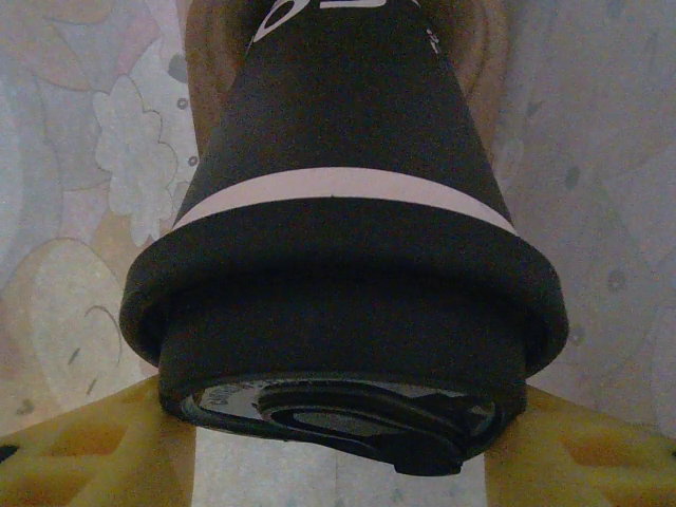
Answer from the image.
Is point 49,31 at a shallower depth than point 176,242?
No.
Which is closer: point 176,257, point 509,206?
It's point 176,257.
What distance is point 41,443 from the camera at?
Point 41,443 sits about 6.5 cm away.
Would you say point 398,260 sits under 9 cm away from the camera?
Yes.
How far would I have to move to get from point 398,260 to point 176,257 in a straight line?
3.6 cm or so.
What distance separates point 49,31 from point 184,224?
14.8 cm
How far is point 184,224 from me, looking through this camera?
It's roughly 7.2 cm from the lens.
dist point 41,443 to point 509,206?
Around 21.2 cm.
